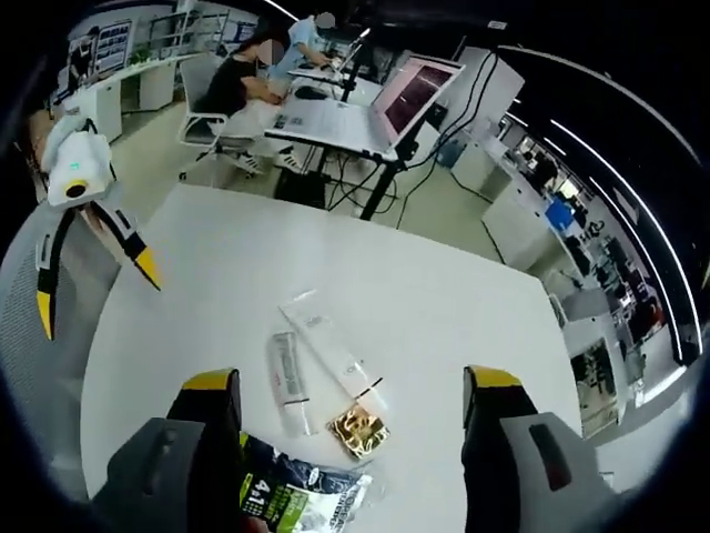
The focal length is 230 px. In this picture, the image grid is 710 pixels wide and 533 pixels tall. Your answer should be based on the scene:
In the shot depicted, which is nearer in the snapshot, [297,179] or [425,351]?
[425,351]

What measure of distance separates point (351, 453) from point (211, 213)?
0.428 metres

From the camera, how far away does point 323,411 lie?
0.795 feet

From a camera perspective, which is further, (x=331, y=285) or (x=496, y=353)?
(x=496, y=353)

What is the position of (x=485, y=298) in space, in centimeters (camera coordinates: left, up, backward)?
(-31.8, -7.3, -49.2)

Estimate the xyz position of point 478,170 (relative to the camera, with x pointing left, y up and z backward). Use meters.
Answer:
(-1.891, 1.448, -2.917)

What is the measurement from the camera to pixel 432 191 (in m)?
2.573

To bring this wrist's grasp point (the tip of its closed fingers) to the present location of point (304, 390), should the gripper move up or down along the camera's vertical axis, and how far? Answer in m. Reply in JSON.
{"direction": "down", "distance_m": 0.079}

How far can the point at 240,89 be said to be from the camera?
964 mm

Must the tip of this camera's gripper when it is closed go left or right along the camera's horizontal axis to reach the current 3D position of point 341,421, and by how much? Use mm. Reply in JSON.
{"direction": "left", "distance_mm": 24}

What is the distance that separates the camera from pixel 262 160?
1564 millimetres

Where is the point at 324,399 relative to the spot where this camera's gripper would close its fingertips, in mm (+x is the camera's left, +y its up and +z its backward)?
(45, -105, -125)

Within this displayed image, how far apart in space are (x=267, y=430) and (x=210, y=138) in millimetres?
1545

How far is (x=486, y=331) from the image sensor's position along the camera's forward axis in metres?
0.426

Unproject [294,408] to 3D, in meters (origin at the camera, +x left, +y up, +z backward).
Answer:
(0.061, -0.149, -0.211)

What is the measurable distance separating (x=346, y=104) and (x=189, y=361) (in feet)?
2.425

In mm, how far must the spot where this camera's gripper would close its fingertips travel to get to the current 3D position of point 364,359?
190

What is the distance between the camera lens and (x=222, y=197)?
1.272 feet

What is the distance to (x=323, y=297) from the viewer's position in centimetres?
34.4

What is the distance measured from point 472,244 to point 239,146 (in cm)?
224.4

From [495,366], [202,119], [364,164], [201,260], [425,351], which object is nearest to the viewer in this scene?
[201,260]

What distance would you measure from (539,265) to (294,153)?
8.994 feet

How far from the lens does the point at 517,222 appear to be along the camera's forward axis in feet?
6.723

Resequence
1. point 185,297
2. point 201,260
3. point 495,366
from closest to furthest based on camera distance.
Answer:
point 185,297 < point 201,260 < point 495,366

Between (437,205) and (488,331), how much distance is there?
2.220 metres

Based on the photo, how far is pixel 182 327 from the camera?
0.768 ft
